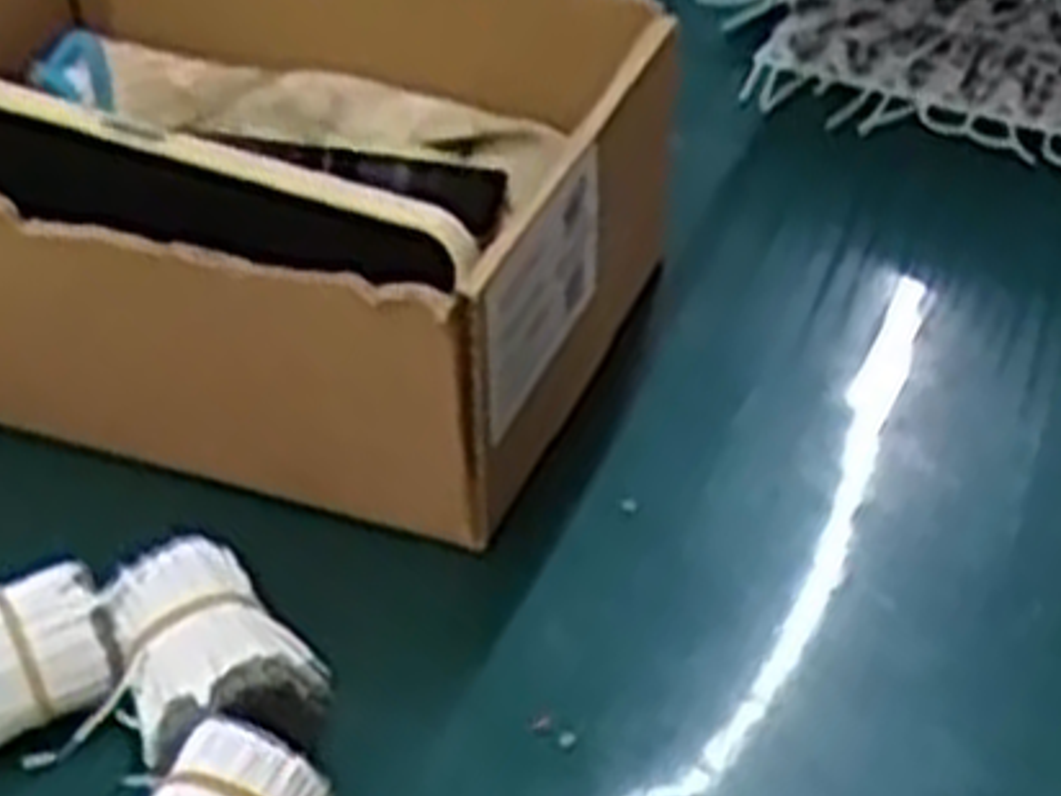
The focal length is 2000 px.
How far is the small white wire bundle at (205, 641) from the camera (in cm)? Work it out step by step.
Edge pixels: (165, 543), (163, 771)
Physical span ~ 5.4 cm
Apparent span = sqrt((165 - 163)**2 + (771 - 543)**2) = 228 px
Distance from the camera = focal length * physical span / apparent span = 2000 * 5.4 / 228 = 47.4 cm
